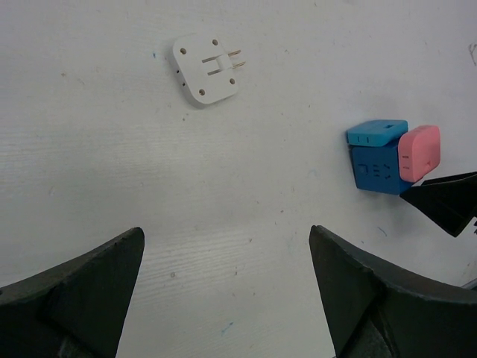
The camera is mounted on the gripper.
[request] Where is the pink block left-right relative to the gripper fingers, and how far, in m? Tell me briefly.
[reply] Estimate: 0.206 m right.
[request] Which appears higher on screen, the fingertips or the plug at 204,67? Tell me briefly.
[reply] The plug at 204,67 is higher in the image.
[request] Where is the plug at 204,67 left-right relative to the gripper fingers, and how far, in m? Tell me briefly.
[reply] Estimate: 0.027 m left.
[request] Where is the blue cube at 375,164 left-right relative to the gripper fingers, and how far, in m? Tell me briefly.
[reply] Estimate: 0.171 m right.
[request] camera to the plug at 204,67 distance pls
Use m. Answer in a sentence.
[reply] I'd say 0.272 m.
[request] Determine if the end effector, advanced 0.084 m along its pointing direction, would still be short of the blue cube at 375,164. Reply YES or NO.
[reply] YES.
